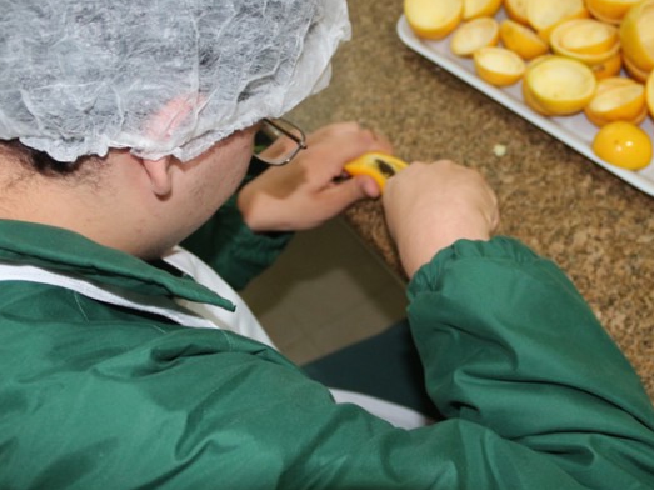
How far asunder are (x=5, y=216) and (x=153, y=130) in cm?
12

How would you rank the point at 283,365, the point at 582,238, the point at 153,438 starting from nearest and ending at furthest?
1. the point at 153,438
2. the point at 283,365
3. the point at 582,238

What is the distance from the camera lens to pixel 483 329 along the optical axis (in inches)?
23.4

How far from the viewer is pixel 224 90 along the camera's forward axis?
21.5 inches

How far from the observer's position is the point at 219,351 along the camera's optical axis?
554 mm

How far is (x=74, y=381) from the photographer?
18.5 inches

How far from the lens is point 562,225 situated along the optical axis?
81 cm

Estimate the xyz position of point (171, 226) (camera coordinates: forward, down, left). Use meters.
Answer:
(0.61, -0.02, 0.13)

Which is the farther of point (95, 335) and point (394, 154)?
point (394, 154)

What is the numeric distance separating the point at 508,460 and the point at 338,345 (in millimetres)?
1178

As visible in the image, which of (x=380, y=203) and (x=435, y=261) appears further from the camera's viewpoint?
(x=380, y=203)

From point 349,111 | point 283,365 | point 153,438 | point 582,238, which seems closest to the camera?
point 153,438

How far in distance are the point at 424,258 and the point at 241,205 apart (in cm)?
28

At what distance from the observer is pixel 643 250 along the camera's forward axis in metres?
0.78

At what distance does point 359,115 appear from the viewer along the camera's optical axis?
3.11 feet

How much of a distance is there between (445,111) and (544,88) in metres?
0.13

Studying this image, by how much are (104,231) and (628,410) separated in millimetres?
426

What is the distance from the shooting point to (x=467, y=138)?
2.96 feet

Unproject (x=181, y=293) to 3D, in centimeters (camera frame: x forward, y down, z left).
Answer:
(55, 4, 11)

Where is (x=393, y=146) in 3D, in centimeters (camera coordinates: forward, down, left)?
(91, -12, -8)

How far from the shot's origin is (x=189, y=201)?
61 cm

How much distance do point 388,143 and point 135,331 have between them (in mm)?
468
